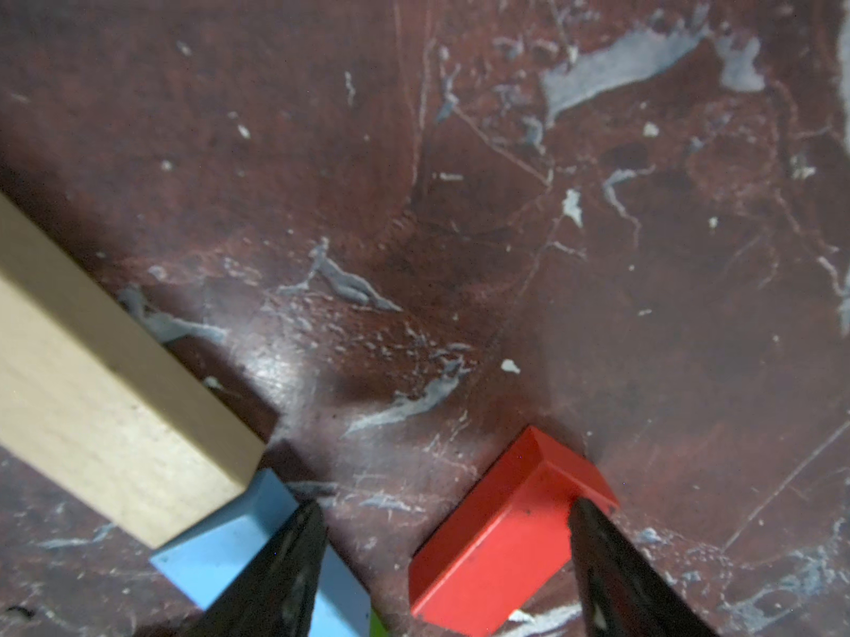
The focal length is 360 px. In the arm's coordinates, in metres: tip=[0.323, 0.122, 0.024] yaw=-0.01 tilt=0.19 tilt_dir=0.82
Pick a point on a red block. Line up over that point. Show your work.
Red block: pixel (500, 528)
Spot straight below the gripper: (441, 479)
Error right in the image ≈ 0.014 m
Error up in the image ≈ -0.004 m
Image right, in the arm's axes = (cos(yaw), sin(yaw)) = (cos(-0.01), sin(-0.01)) = (1.000, -0.010)
Image up, in the arm's axes = (-sin(yaw), cos(yaw)) = (0.010, 1.000)
Move = error right · image right + error up · image up = 0.014 · (1.000, -0.010) + (-0.004) · (0.010, 1.000) = (0.014, -0.004) m
Goal = tip + move = (0.323, 0.122) + (0.014, -0.004) = (0.337, 0.118) m
Distance to move = √(0.014² + (-0.004)²) = 0.015 m
Already lined up (within 0.02 m)? 0.015 < 0.02, so yes
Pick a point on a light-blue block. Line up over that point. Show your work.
Light-blue block: pixel (218, 547)
Spot straight below the gripper: (441, 479)
Error right in the image ≈ -0.057 m
Error up in the image ≈ -0.001 m
Image right, in the arm's axes = (cos(yaw), sin(yaw)) = (cos(-0.01), sin(-0.01)) = (1.000, -0.010)
Image up, in the arm's axes = (-sin(yaw), cos(yaw)) = (0.010, 1.000)
Move = error right · image right + error up · image up = -0.057 · (1.000, -0.010) + (-0.001) · (0.010, 1.000) = (-0.057, 0.000) m
Goal = tip + move = (0.323, 0.122) + (-0.057, 0.000) = (0.266, 0.122) m
Distance to move = √((-0.057)² + 0.000²) = 0.057 m
Already lined up (within 0.02 m)? 0.057 ≥ 0.02, so no
